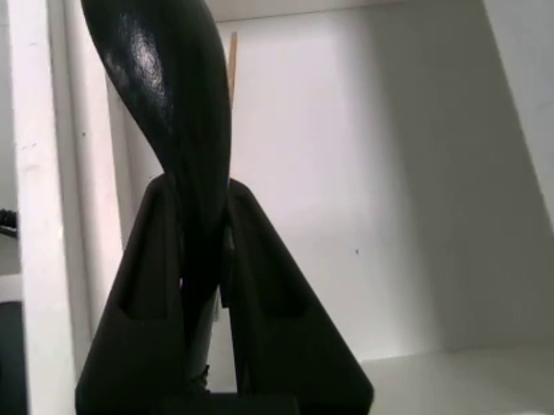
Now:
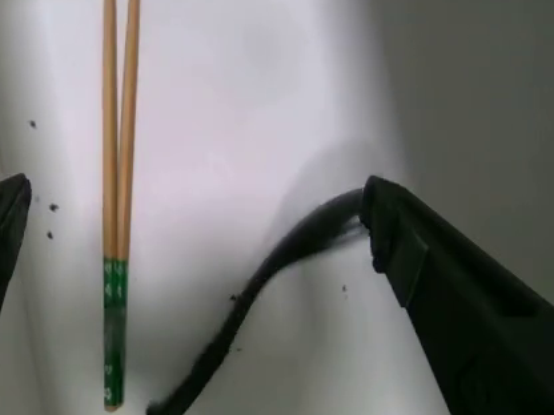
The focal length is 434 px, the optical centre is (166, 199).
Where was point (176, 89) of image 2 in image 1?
[250, 107]
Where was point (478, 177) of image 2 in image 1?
[466, 175]
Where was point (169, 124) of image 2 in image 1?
[245, 129]
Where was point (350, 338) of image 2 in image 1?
[369, 282]
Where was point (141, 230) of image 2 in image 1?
hidden
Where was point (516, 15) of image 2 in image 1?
[492, 65]
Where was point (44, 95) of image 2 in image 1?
hidden
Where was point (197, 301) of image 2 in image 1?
hidden
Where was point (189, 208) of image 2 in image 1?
[256, 185]
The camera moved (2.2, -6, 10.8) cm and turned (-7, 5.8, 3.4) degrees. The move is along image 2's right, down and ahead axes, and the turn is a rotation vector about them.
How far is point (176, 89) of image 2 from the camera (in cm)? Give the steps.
Same point in image 1: (250, 107)
Lens distortion: small
Corrected for the turn = (250, 107) rotated by (7, -5.8, -3.4) degrees = (200, 48)
Shift in y = 48 - 89 = -41 px
Pixels from centre = 48 - 199 = -151 px
Depth = (focal length * move down - pixels from centre * move ahead) / shift = (434 * (-6) - (-151) * 10.8) / (-41) = (-2604 - (-1630.8)) / (-41) = -973.2 / (-41) = 23.7 cm
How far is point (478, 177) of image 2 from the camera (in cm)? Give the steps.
Same point in image 1: (466, 175)
Lens distortion: too large to triangulate
Depth: about 23.4 cm
